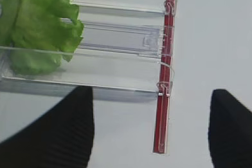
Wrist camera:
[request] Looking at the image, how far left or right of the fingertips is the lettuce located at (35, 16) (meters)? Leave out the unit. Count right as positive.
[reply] -0.112
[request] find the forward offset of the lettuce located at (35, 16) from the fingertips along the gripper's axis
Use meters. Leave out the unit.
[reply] 0.180
